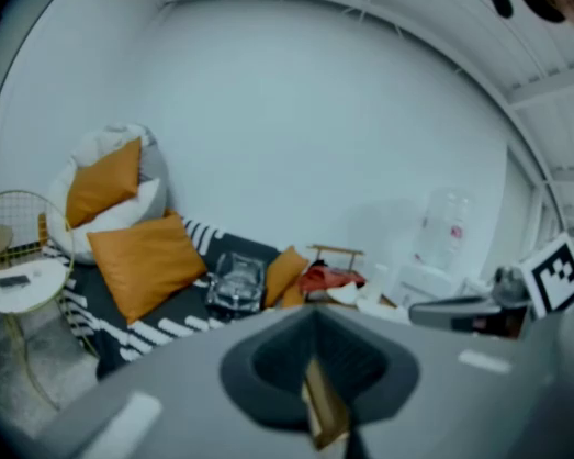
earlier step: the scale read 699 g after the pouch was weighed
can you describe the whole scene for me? the camera looks past a grey gripper body toward a big plain wall with a beamed ceiling at the right. on the left there's a small round table with thin gold legs next to a pile of orange and white cushions and a black and white patterned fabric. over to the right are some red fabric, a large clear water bottle and a black and white square marker.
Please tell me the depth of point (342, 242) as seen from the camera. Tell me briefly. Looking through the camera, point (342, 242) is about 1.009 m away.
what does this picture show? it's a wide fisheye view from a gripper of a room with a pale wall, orange and white cushions, a patterned black and white rug or blanket, and a large clear water bottle.
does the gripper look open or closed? hard to tell from this view
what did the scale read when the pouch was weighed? it read 699 g.
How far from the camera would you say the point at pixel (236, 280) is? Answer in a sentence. The camera is separated from the point at pixel (236, 280) by 0.776 m.
